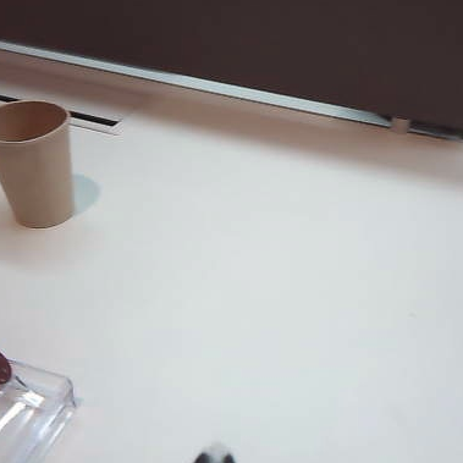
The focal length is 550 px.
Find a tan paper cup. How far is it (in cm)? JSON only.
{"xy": [28, 164], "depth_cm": 45.9}
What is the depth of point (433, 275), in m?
0.489
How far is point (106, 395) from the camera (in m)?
0.375
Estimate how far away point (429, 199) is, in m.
0.581
